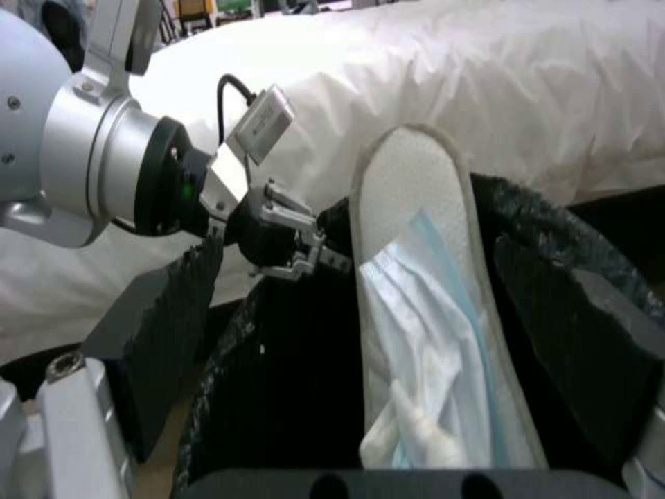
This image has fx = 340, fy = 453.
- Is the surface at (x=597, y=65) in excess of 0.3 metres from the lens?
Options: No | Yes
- Yes
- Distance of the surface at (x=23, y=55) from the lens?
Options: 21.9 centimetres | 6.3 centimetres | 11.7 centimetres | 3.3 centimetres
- 21.9 centimetres
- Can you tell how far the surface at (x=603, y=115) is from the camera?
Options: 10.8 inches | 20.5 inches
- 20.5 inches
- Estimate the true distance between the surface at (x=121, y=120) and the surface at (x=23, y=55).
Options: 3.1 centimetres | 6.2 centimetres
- 6.2 centimetres
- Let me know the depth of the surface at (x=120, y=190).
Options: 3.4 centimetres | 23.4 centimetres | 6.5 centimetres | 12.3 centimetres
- 23.4 centimetres
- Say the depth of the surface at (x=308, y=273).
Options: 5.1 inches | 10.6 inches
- 10.6 inches
